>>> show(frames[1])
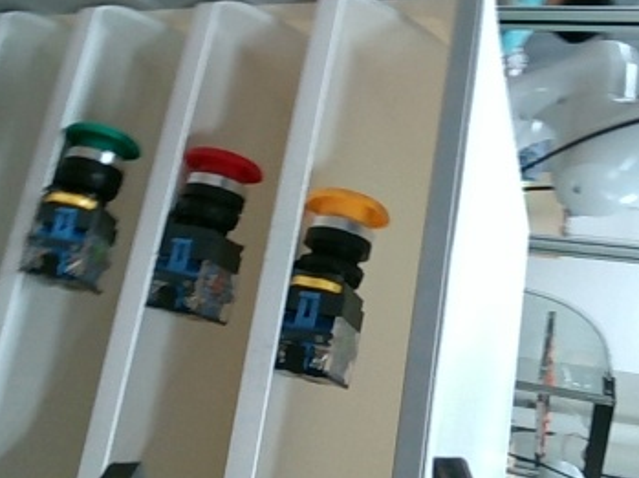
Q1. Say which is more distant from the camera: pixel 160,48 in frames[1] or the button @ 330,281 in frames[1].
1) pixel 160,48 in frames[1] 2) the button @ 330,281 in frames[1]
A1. 1)

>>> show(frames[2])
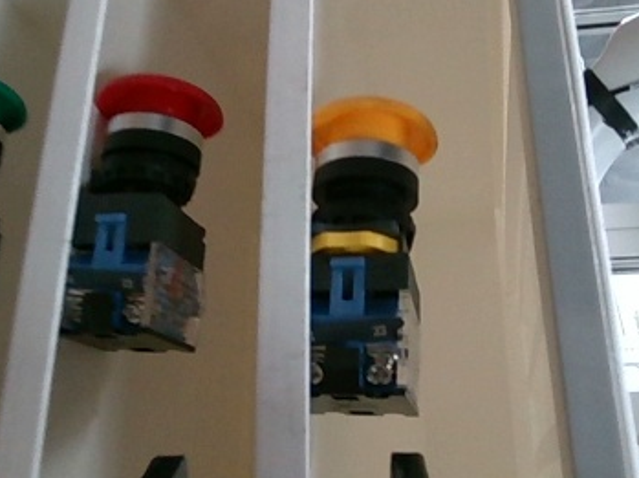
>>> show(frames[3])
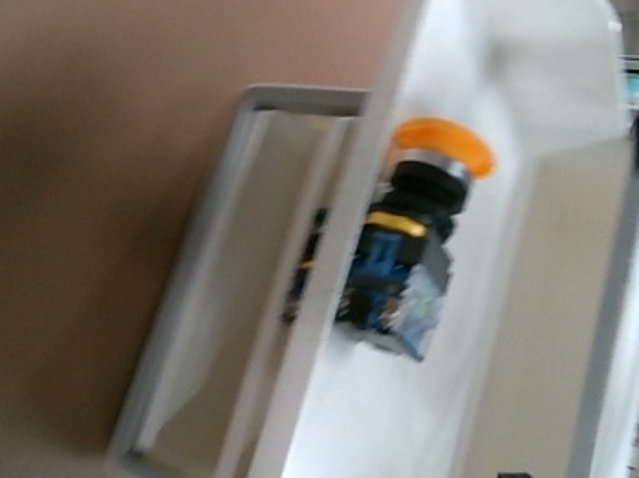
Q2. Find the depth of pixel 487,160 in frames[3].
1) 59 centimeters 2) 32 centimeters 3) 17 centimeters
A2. 2)

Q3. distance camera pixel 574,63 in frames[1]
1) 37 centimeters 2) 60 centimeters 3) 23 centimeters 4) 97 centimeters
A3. 4)

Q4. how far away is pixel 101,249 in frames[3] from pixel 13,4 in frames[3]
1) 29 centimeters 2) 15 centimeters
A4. 2)

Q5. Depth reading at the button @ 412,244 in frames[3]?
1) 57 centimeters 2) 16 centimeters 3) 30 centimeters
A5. 3)

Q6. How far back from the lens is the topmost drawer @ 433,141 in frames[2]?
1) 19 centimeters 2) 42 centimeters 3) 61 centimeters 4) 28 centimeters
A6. 1)

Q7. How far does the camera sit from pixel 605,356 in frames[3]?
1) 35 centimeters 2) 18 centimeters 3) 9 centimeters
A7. 1)

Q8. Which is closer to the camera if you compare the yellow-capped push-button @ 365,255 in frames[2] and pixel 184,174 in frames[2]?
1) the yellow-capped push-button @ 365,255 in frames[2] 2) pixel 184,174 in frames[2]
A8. 1)

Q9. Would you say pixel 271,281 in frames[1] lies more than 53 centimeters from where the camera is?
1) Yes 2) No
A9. 2)

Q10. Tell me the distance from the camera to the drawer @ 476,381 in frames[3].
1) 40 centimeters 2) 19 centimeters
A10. 1)

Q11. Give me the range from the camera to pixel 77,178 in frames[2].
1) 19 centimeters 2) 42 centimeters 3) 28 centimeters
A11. 1)

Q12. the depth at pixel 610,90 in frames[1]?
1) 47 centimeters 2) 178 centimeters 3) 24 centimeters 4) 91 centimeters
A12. 4)

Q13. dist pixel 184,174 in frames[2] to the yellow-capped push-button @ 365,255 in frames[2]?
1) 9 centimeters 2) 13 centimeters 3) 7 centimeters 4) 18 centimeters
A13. 3)

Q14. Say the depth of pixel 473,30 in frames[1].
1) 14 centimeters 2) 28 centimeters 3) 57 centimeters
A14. 2)

